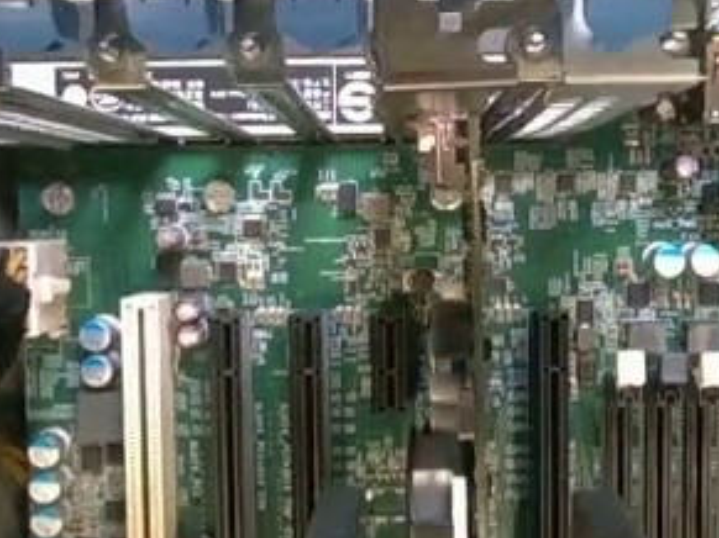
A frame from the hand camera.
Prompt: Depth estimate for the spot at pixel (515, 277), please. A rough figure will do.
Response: 0.25 metres from the camera.

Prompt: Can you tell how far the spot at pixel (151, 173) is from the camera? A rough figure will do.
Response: Roughly 0.25 metres.

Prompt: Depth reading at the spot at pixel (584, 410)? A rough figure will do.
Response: It's 0.25 metres away.

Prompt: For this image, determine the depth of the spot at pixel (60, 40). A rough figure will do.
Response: Depth: 0.13 metres.

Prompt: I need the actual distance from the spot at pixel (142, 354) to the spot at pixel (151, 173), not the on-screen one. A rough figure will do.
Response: Somewhere around 0.05 metres.

